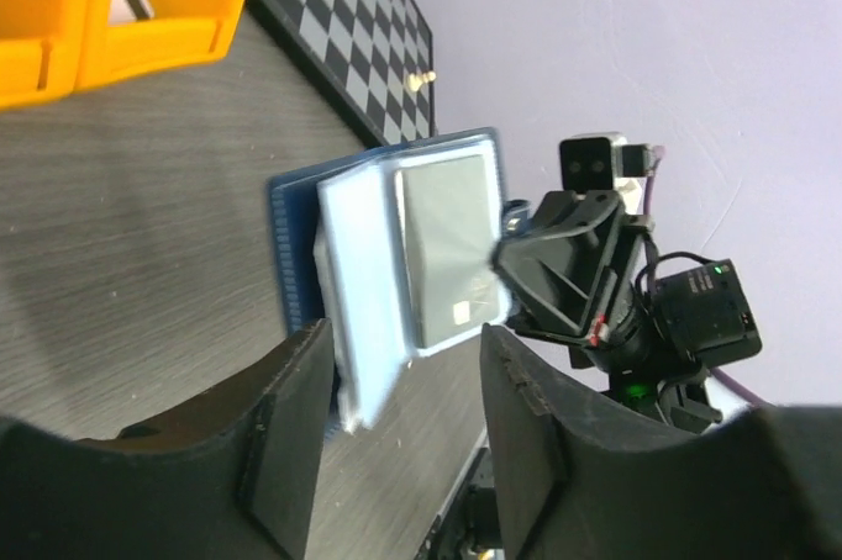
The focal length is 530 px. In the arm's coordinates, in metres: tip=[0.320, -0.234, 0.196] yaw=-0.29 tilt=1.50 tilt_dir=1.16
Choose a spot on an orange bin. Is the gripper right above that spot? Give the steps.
Orange bin: at (15, 8)
Spot straight below the gripper: (30, 418)
Gap right in the picture ≈ -0.085 m
Gap up in the picture ≈ 0.137 m
Picture right, in the arm's axes = (cos(yaw), sin(yaw)) = (cos(-0.29), sin(-0.29)) = (0.958, -0.286)
Picture up, in the arm's axes = (-sin(yaw), cos(yaw)) = (0.286, 0.958)
Move = gap right * picture right + gap up * picture up = -0.085 * (0.958, -0.286) + 0.137 * (0.286, 0.958) = (-0.042, 0.156) m
New position = tip + move = (0.320, -0.234) + (-0.042, 0.156) = (0.278, -0.078) m
Distance to move = sqrt((-0.042)^2 + 0.156^2) = 0.162 m
Lined up (within 0.02 m)? 0.162 >= 0.02, so no
